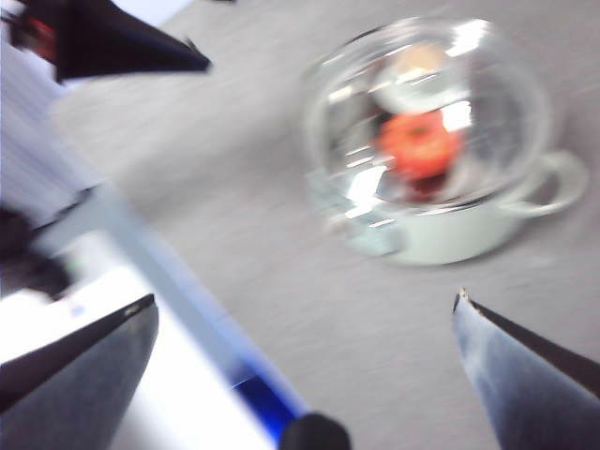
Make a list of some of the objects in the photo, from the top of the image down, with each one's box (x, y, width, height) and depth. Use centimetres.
1. clear glass lid: [303, 19, 247, 192]; 45.2 cm
2. red tomato: [378, 111, 84, 69]; 43.8 cm

